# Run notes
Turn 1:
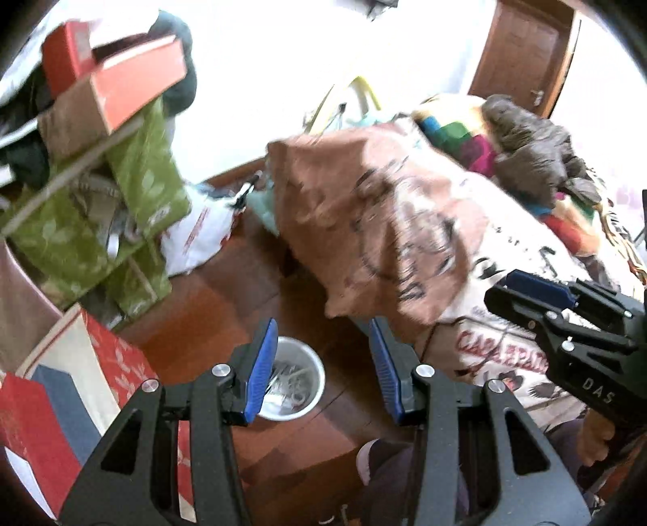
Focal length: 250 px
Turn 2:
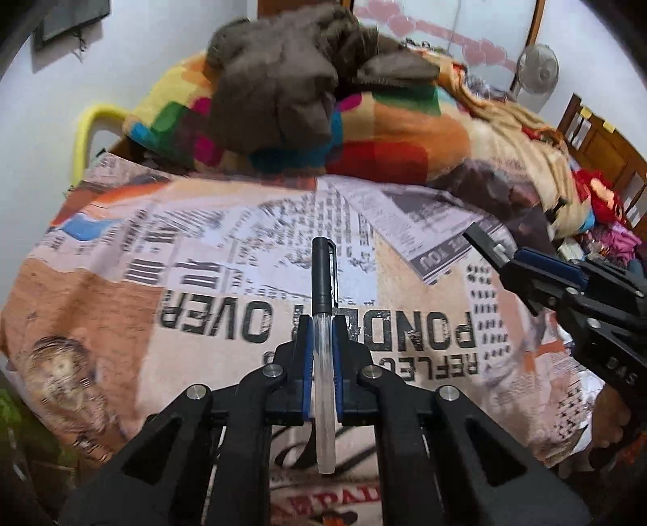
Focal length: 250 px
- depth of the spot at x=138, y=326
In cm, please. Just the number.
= 19.8
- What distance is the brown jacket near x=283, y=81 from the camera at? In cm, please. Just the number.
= 24.2
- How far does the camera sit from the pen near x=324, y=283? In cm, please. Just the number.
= 13.2
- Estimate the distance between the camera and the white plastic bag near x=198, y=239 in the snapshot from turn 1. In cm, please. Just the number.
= 75.4
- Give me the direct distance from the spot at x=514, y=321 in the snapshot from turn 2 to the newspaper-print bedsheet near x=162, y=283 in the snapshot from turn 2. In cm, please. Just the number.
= 41.1
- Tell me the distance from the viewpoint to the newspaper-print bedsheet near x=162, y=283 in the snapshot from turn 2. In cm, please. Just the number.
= 22.9
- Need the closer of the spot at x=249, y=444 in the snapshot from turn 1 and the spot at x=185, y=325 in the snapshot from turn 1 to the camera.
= spot at x=249, y=444 in the snapshot from turn 1
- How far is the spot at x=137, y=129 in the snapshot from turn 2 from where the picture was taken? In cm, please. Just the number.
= 41.7
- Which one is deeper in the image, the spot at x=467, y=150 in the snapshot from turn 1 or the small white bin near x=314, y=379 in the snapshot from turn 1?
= spot at x=467, y=150 in the snapshot from turn 1
